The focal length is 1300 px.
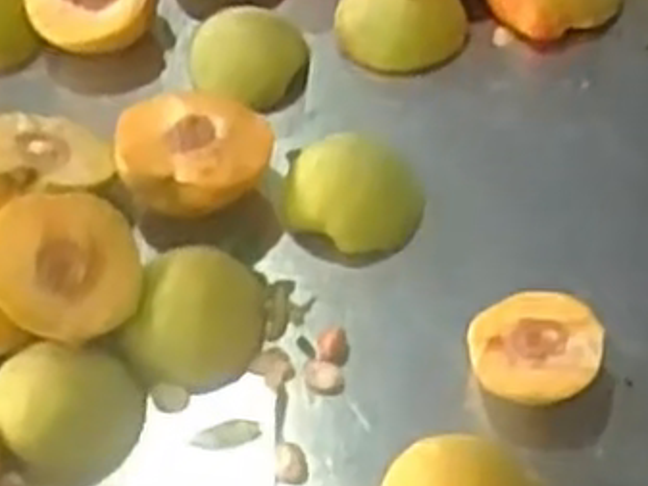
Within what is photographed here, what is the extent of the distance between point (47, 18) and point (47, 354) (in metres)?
0.187

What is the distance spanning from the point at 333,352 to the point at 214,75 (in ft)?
0.506

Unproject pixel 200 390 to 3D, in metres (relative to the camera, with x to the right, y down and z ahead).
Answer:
(-0.048, 0.058, 0.511)

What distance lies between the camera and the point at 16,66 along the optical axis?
2.057 feet

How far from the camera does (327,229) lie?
21.29 inches

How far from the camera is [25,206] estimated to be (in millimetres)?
514

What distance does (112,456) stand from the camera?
0.498 meters

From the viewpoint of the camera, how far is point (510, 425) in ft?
1.629

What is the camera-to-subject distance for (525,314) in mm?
497

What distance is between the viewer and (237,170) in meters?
0.543

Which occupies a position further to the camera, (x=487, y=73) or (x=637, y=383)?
(x=487, y=73)

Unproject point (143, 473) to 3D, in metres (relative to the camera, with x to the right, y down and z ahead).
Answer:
(-0.069, 0.088, 0.497)

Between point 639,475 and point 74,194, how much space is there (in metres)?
0.243

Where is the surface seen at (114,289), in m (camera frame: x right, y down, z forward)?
(-0.080, 0.018, 0.504)

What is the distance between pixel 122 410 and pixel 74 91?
19.0 centimetres

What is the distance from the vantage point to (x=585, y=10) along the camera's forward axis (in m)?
0.605

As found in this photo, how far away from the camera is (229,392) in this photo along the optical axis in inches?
20.12

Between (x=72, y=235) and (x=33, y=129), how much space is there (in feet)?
0.251

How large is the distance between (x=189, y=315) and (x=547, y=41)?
221mm
